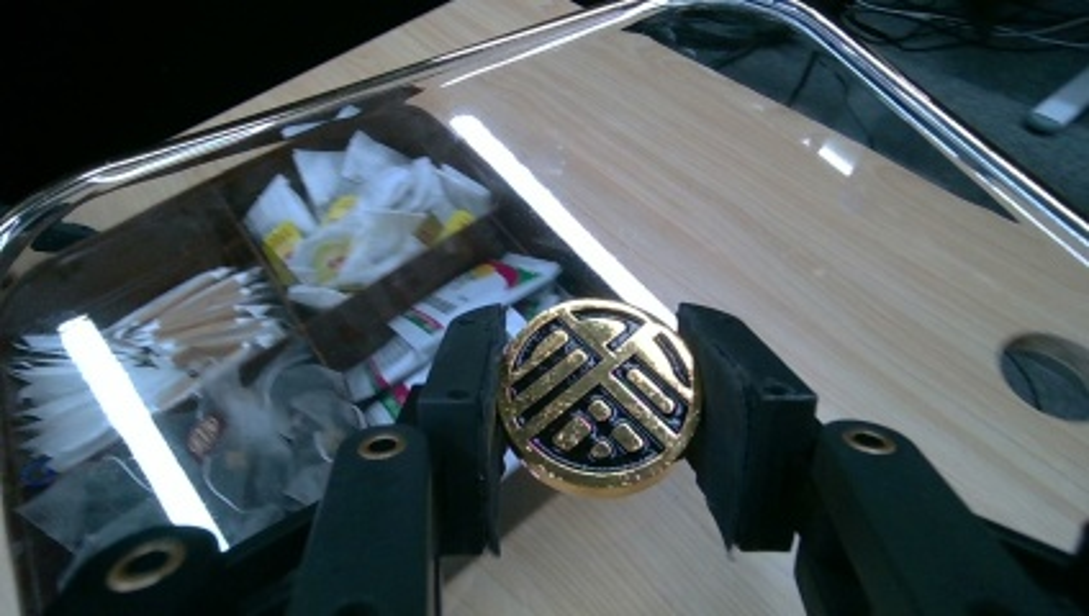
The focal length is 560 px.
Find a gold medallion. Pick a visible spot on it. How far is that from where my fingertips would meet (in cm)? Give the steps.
Where the fingertips would meet: pixel (587, 340), depth ≈ 11.2 cm
Gold medallion: pixel (599, 391), depth ≈ 8.9 cm
Forward = object depth - fingertip depth = 8.9 - 11.2 = -2.3 cm
Right of the fingertips ≈ 0.0 cm
Down from the fingertips ≈ 0.7 cm
Distance = √(forward² + right² + down²) = √((-2.3)² + 0.0² + 0.7²) = 2.4 cm
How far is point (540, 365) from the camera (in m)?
0.09
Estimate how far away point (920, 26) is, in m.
1.52
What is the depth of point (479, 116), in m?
0.43
